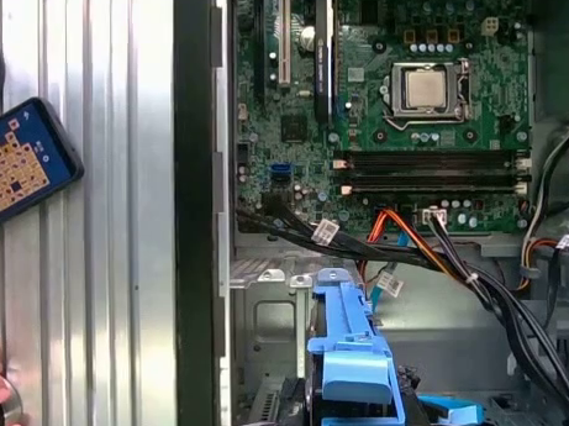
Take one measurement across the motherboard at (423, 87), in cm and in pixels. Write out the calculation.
Physical span ≈ 24.3 cm
Edges: (236, 87), (527, 87)
Span in pixels = 527 − 236 = 291 px
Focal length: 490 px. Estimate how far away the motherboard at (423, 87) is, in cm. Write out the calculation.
Depth = focal length × physical span ÷ span in pixels = 490 × 24.3 ÷ 291 = 40.9 cm
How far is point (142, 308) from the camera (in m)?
0.426
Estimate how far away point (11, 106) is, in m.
0.424
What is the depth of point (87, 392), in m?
0.428
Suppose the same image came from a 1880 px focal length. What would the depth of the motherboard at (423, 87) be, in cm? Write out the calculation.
Depth = focal length × physical span ÷ span in pixels = 1880 × 24.3 ÷ 291 = 157.0 cm
